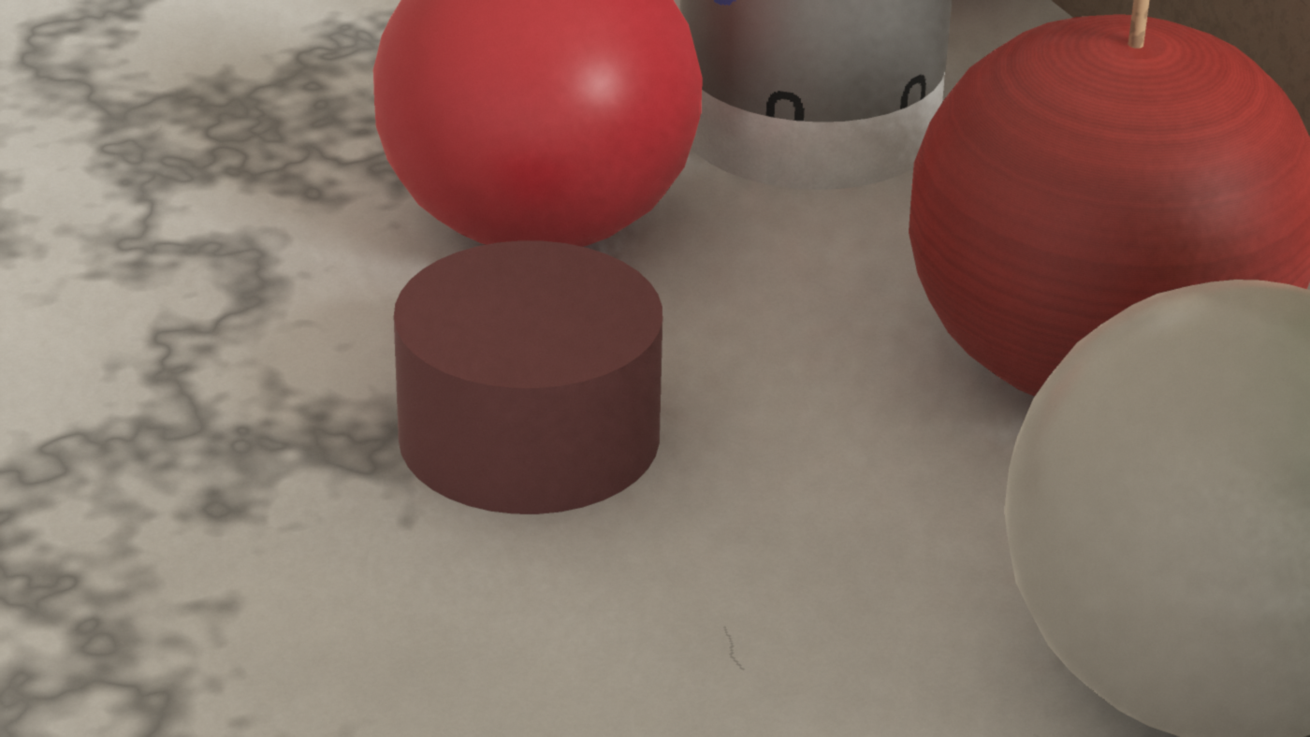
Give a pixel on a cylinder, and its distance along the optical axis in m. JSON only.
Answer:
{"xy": [528, 376], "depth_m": 0.443}

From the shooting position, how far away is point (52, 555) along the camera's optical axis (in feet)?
1.453

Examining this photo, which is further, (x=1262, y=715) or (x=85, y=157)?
(x=85, y=157)

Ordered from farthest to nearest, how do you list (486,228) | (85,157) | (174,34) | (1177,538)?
(174,34) > (85,157) > (486,228) > (1177,538)

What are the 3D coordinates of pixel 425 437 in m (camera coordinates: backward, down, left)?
(-0.454, 0.011, 0.037)

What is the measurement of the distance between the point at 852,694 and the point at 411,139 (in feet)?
0.454

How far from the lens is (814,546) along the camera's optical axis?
449 millimetres

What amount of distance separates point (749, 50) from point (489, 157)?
66 mm

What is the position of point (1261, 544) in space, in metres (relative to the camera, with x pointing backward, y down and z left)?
(-0.370, 0.023, -0.080)

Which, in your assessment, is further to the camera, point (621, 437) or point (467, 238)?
point (467, 238)

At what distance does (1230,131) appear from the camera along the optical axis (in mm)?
445

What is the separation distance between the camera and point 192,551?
44.4 centimetres

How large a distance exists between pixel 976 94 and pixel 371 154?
0.461 ft

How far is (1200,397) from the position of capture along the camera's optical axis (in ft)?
1.234

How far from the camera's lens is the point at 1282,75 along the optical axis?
0.539m

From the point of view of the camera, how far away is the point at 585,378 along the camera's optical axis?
442mm

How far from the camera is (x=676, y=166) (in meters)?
0.506

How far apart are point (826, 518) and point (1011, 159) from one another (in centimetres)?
6.5
